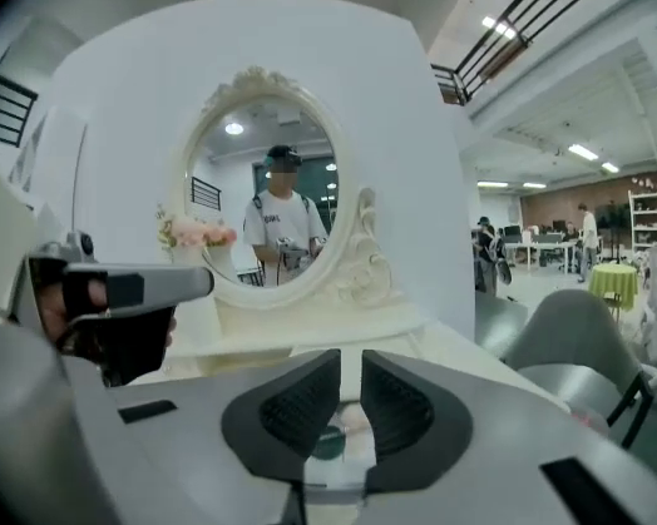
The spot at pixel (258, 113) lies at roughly 18.9 inches from the camera.
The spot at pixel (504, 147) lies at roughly 82.5 inches from the camera.
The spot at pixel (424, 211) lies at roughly 19.3 inches from the camera.
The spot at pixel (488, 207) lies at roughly 136.0 inches from the camera.
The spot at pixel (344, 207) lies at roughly 18.4 inches from the camera.
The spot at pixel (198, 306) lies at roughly 16.5 inches from the camera.
